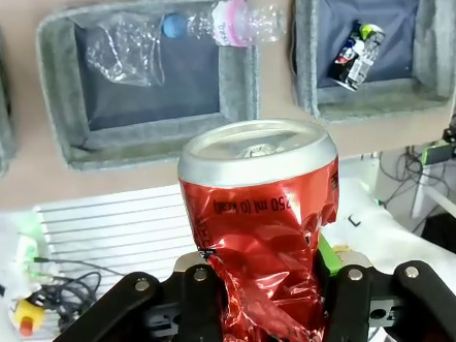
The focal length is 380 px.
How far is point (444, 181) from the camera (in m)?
2.107
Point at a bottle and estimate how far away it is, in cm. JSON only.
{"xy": [234, 24], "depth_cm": 43.9}
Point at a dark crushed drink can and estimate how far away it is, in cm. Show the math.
Location: (356, 58)
Edge pixels: (342, 46), (372, 63)
Size in the image = sqrt((372 - 342)**2 + (63 - 46)**2) = 34 px
Actual size ~ 5.6 cm
Depth = focal length * actual size / size in the image = 380 * 5.6 / 34 = 62.6 cm
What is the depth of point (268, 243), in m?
0.110
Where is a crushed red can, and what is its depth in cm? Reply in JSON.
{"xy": [259, 180], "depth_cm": 10.4}
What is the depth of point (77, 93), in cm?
51.1
